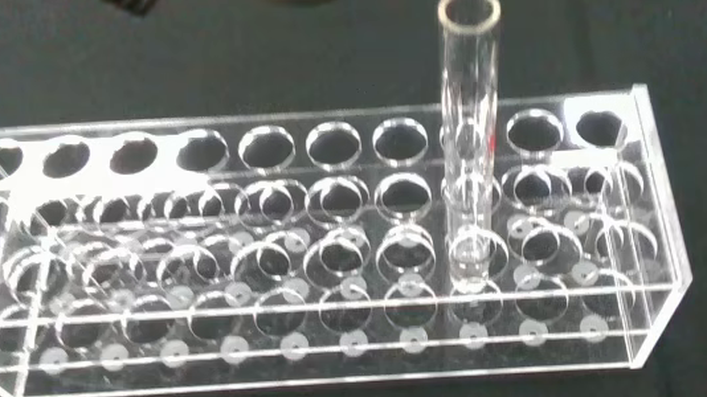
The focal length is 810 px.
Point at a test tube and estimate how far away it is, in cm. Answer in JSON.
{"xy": [470, 11], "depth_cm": 21.6}
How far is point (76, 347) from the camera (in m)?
0.32
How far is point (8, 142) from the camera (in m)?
0.30
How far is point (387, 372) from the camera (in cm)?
31.8
